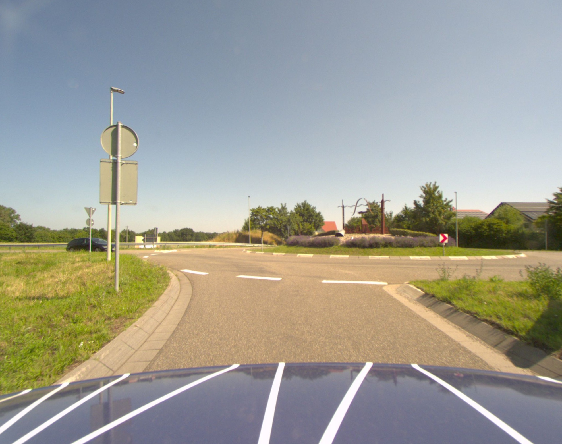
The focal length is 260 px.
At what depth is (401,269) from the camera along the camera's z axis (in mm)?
10471

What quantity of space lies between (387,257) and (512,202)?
1898 inches

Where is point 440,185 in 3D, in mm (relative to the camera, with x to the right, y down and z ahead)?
(25303, -5771, 41093)

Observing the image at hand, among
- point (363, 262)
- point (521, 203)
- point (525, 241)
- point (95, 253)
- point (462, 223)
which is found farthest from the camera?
point (521, 203)

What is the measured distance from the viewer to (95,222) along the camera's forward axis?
18912mm

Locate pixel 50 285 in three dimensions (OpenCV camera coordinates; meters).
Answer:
(-7.86, 2.19, 8.79)

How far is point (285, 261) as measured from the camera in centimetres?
1385

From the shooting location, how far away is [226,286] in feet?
25.2

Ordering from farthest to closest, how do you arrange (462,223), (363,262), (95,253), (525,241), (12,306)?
(462,223) > (525,241) > (95,253) > (363,262) > (12,306)

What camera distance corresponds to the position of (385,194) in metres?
22.4

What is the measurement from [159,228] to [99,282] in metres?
19.3

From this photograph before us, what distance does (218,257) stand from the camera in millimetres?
16955

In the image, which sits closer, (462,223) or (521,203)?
(462,223)

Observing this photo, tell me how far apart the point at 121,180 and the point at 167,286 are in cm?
302

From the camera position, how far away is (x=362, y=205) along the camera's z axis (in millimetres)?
23939

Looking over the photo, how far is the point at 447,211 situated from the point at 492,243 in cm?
788

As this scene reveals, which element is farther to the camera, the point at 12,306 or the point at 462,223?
the point at 462,223

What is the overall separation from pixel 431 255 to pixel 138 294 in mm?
16011

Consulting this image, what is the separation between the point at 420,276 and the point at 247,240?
137 feet

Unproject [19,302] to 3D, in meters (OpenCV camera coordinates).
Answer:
(-7.14, 2.20, 7.02)

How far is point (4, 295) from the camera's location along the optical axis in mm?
7785

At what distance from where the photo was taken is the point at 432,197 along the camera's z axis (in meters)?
42.4

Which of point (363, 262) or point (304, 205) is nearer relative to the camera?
point (363, 262)
